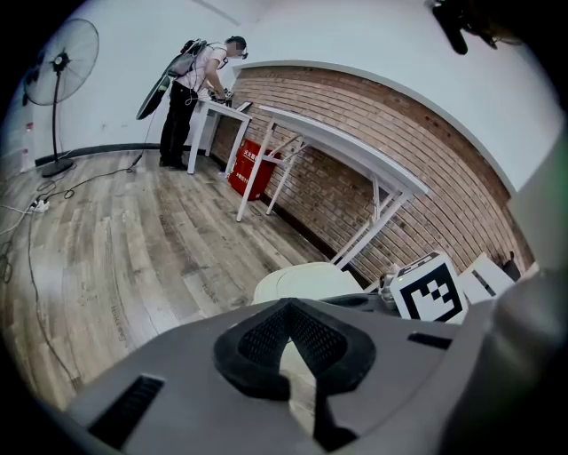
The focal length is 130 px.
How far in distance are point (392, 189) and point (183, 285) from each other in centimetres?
117.3

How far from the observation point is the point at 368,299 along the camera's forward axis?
150mm

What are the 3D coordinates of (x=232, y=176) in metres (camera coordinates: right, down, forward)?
(-0.578, -0.566, 1.319)

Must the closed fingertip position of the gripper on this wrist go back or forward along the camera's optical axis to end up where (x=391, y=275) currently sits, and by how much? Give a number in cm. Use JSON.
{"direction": "forward", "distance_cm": 2.9}

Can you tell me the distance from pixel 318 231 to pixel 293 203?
1.115 ft

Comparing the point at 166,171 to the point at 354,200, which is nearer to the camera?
the point at 354,200

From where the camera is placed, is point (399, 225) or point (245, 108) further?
point (245, 108)

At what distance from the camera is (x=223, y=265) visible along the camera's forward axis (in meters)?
0.645

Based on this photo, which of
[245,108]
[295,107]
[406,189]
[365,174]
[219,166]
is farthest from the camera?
[219,166]

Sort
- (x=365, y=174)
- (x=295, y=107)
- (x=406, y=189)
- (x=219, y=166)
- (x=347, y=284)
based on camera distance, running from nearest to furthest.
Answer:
(x=347, y=284) → (x=406, y=189) → (x=365, y=174) → (x=295, y=107) → (x=219, y=166)

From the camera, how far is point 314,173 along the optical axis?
104.5 centimetres

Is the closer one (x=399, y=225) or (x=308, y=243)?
(x=399, y=225)

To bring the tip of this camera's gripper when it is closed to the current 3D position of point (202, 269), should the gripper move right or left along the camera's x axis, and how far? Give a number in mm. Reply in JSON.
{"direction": "left", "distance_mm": 410}

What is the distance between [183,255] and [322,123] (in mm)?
1324

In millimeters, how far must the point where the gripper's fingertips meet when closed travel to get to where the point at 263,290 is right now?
155

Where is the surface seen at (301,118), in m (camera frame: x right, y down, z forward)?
(0.061, -0.439, 0.440)

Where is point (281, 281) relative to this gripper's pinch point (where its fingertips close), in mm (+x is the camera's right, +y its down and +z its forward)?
(-17, 55, 157)

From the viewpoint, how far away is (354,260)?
3.348ft

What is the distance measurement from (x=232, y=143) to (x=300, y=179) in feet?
3.720

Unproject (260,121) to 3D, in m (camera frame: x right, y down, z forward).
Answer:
(-0.273, -1.156, 1.190)

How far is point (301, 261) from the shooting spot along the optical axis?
3.105 feet

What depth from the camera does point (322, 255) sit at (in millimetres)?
1138

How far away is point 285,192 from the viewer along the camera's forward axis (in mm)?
1239

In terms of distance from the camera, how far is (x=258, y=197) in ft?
4.483

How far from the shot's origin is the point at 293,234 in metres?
1.185

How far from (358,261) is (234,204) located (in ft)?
3.779

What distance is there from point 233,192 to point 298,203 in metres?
0.665
